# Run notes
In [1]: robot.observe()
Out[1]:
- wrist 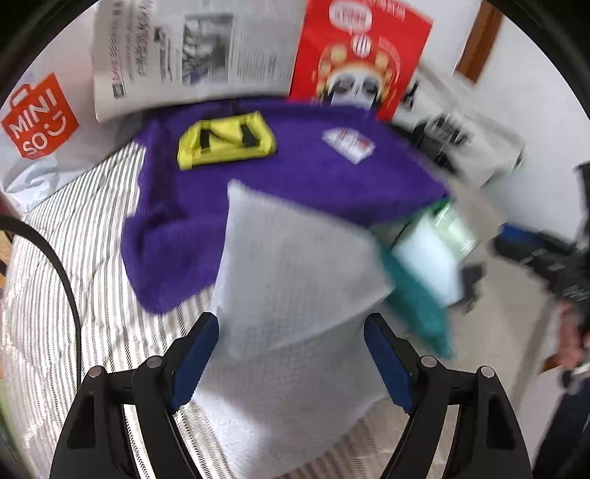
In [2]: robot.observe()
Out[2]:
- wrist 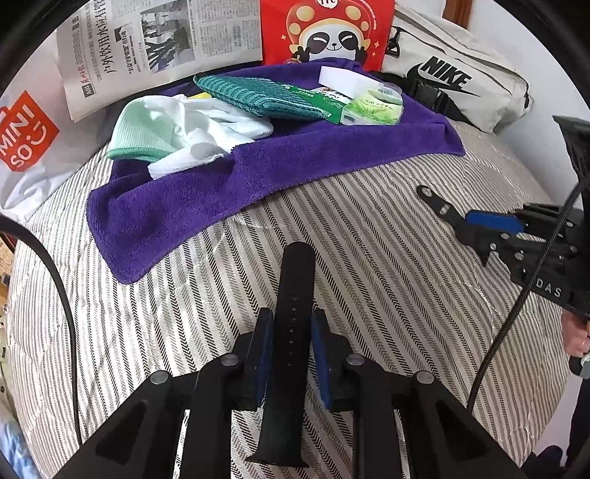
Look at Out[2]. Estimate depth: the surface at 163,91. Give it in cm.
21.7 centimeters
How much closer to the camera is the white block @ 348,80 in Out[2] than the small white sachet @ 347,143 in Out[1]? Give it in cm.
4.8 centimeters
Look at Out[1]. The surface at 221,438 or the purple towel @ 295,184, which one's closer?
the surface at 221,438
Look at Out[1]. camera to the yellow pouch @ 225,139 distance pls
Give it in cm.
22.1 centimeters
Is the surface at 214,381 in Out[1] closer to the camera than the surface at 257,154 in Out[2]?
yes
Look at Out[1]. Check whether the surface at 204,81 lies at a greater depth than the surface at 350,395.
yes
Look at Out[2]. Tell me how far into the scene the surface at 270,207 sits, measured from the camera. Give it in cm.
16.3 centimeters
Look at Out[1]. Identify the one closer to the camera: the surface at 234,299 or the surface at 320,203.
the surface at 234,299
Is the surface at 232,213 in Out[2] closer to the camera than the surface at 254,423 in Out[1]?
no
